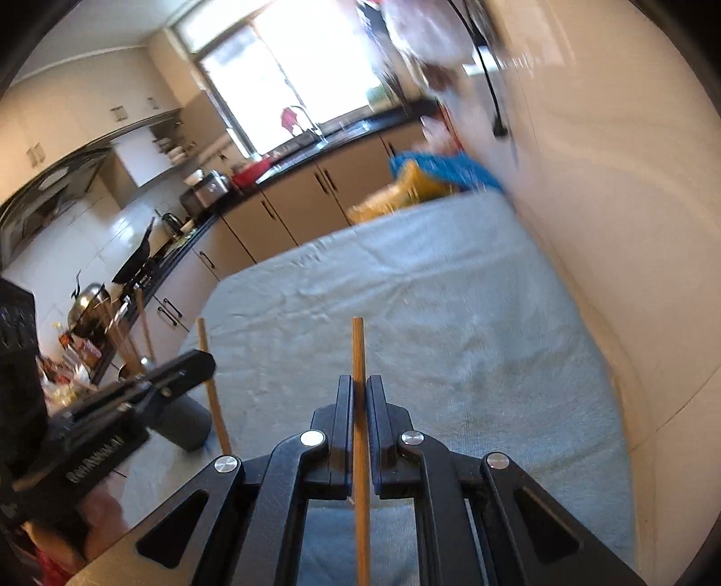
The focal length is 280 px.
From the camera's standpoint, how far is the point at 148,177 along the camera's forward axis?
1250 millimetres

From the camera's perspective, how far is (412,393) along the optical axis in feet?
0.853

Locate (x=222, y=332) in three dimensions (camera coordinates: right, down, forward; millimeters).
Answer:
(-264, 43, 506)

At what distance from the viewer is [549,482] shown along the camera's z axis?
14.2 cm

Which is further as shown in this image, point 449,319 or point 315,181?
point 315,181

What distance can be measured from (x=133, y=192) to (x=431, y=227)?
1.810 metres

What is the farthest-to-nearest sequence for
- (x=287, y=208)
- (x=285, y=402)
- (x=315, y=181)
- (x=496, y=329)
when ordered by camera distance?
1. (x=287, y=208)
2. (x=315, y=181)
3. (x=285, y=402)
4. (x=496, y=329)

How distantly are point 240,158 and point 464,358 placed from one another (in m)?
2.199

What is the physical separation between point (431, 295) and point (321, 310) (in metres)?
0.166

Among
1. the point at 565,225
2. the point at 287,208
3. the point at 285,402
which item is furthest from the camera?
the point at 287,208

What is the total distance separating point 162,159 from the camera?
4.472ft

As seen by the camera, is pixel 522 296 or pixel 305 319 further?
pixel 305 319

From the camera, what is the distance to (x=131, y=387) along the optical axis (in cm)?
12.7

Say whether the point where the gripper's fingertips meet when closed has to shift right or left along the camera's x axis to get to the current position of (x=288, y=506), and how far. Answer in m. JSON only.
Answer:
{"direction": "left", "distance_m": 0.017}

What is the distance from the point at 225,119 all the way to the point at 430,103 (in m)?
1.493

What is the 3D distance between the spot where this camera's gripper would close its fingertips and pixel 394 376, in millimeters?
162

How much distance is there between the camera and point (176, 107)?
135.1 cm

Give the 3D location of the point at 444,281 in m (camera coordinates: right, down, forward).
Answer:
(0.117, -0.040, 0.346)

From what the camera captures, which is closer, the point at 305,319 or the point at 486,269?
the point at 486,269

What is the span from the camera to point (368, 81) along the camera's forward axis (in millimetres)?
1404

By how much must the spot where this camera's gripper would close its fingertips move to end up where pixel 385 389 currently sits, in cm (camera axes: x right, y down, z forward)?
(3.0, 4.4, 14.8)

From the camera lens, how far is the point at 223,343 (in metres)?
0.477

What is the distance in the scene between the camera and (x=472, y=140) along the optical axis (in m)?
0.762

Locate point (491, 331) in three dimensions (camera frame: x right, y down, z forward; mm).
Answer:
(143, 22, 266)

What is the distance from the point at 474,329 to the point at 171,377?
10.87 inches

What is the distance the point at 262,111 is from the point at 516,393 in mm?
2297

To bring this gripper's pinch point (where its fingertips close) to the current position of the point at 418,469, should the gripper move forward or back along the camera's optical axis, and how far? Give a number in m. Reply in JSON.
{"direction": "back", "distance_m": 0.059}
